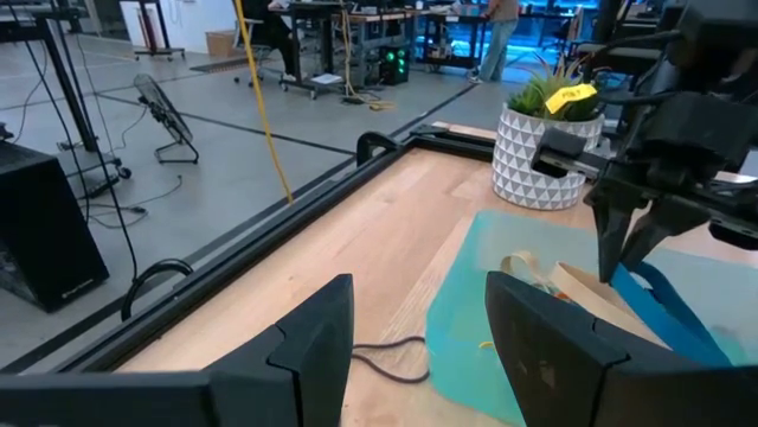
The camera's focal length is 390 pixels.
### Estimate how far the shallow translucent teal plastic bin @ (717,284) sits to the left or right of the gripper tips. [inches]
It's 10.8 inches to the right.

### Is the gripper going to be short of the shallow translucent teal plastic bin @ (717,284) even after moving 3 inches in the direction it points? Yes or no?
yes

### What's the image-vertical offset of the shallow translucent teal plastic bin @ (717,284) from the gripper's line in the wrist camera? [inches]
Offset is 4.3 inches down.

